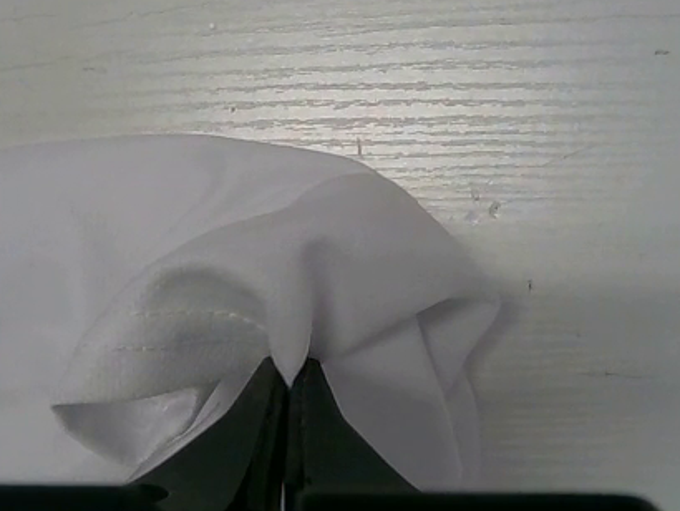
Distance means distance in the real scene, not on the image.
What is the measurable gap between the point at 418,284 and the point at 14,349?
4.95 inches

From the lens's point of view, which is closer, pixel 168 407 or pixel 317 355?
pixel 317 355

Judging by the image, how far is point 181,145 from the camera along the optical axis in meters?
0.186

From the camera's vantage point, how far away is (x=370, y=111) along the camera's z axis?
183 mm

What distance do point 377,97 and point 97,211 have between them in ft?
0.288

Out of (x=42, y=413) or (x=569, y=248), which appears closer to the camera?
(x=569, y=248)

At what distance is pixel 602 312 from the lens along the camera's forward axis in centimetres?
17.6

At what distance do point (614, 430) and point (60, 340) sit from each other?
163 mm

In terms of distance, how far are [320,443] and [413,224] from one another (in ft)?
0.307

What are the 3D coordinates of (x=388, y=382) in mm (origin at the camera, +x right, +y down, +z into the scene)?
(13, 34, 173)

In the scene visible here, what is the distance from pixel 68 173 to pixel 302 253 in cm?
7.9

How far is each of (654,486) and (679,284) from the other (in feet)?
0.184

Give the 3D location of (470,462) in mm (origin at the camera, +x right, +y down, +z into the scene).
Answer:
(37, 58, 181)

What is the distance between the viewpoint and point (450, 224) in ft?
0.593

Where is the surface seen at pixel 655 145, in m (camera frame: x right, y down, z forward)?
(0.082, -0.028, 0.173)

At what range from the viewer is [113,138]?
0.192 meters

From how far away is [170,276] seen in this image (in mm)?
171

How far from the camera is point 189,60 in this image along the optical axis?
0.620 feet

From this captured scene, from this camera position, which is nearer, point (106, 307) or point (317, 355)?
point (317, 355)

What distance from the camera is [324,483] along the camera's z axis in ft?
0.255

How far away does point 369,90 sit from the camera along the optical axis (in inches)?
7.18
